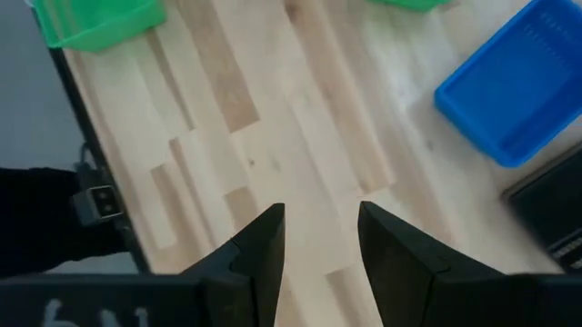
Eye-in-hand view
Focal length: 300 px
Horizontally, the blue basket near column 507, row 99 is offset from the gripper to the right.
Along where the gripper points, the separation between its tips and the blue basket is 26.1 cm.
